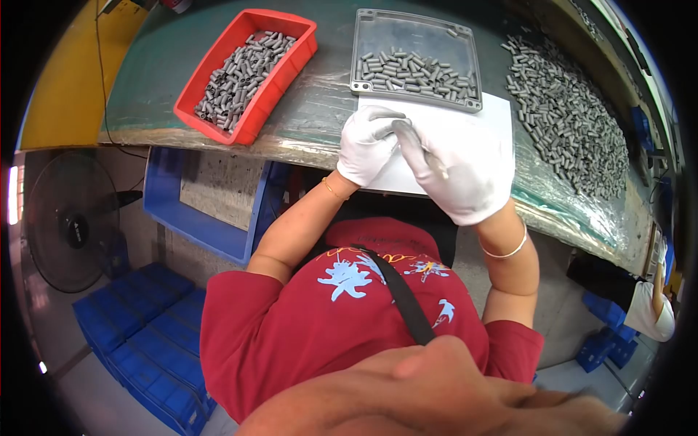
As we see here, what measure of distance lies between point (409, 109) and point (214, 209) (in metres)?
0.771

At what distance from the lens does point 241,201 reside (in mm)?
740

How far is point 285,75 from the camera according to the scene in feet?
0.968

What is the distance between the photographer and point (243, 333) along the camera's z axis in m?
0.178

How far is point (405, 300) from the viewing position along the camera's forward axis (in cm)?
21.8

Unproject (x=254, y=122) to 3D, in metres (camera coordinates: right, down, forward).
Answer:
(-0.153, -0.159, 0.308)

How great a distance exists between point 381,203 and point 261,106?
2.592ft

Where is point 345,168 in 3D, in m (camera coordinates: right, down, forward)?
(-0.007, -0.071, 0.294)

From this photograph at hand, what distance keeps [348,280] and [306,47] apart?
354 mm

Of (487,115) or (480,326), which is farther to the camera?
(487,115)

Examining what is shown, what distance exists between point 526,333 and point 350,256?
0.797 ft

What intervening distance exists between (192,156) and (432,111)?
2.988 ft

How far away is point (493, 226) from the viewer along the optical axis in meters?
0.173

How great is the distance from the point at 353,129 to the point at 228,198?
66.5cm

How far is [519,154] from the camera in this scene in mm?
328

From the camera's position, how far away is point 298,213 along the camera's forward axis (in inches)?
12.92

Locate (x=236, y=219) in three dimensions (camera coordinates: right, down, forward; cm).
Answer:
(-42.0, -0.7, 75.0)

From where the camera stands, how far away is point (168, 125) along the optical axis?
35.5 cm

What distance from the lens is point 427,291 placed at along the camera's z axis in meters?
0.222
